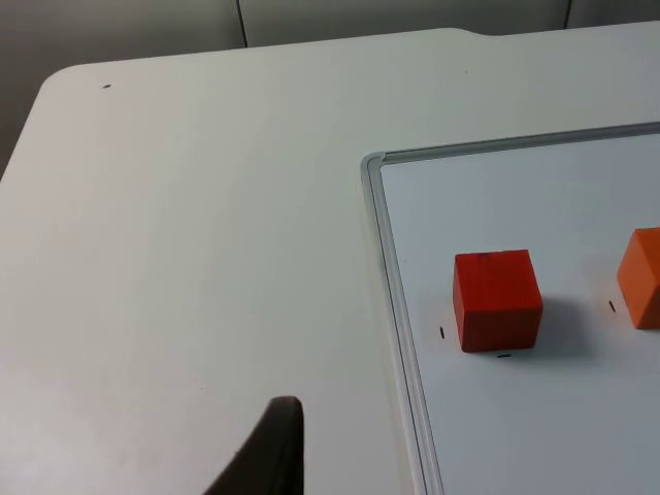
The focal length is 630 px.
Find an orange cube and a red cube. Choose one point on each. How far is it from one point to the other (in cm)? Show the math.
Orange cube: at (641, 277), depth ≈ 43.1 cm
Red cube: at (497, 298), depth ≈ 41.1 cm
Difference in the image plane ≈ 10.3 cm
Depth difference = 43.1 − 41.1 = 2.0 cm
Distance = √(difference in the image plane² + depth difference²) = √(10.3² + 2.0²) = 10.5 cm
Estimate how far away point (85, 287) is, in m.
0.524
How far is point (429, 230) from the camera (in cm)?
53.0
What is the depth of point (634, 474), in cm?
38.4
